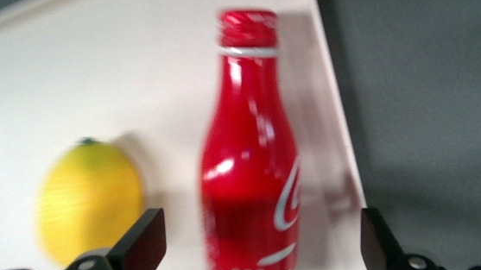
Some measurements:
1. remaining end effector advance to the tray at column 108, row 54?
2.6 inches.
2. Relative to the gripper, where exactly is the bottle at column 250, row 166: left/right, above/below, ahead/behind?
0.1 inches to the left; 1.0 inches up; 0.2 inches back.
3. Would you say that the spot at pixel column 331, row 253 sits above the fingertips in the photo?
No.
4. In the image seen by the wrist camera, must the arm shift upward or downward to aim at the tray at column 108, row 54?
Up.
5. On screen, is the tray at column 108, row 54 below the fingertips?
No.
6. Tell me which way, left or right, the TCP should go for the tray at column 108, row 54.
Left.
